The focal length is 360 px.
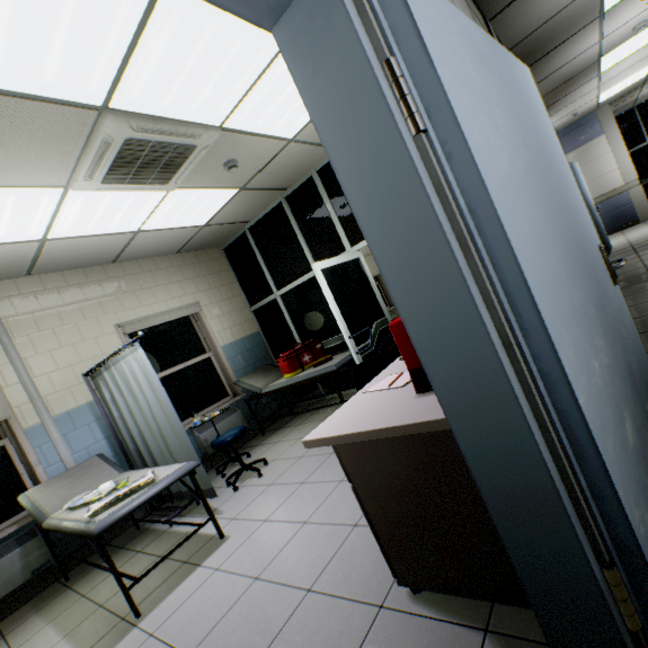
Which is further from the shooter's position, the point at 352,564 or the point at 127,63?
the point at 127,63

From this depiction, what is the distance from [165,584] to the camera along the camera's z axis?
108 inches

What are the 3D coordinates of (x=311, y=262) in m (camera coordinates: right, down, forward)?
(-0.18, -0.95, 5.64)

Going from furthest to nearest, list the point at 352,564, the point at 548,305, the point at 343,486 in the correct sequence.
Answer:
1. the point at 343,486
2. the point at 352,564
3. the point at 548,305

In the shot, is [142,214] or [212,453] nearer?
[142,214]

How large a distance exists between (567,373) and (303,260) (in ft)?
16.7

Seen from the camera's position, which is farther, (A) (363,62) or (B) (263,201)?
(B) (263,201)

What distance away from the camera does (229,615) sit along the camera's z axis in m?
2.07

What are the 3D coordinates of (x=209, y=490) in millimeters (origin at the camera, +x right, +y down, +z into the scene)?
(-1114, 1632, 3518)

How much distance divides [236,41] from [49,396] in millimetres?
4208

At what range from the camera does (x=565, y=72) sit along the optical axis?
19.3 ft

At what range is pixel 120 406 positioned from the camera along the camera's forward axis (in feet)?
13.2

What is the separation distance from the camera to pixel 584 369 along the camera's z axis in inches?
38.6

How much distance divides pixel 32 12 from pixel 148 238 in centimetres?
329

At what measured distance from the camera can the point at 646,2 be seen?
4702 mm

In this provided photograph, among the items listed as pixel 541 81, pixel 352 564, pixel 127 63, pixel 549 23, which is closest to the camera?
pixel 352 564

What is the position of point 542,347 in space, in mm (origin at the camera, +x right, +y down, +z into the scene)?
(548, 61, 881)

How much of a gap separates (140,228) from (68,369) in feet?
6.39

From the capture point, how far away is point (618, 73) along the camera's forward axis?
23.8ft

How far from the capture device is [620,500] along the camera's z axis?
871 millimetres

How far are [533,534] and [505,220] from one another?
82cm

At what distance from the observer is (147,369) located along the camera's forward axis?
348 centimetres

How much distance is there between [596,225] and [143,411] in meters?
8.54
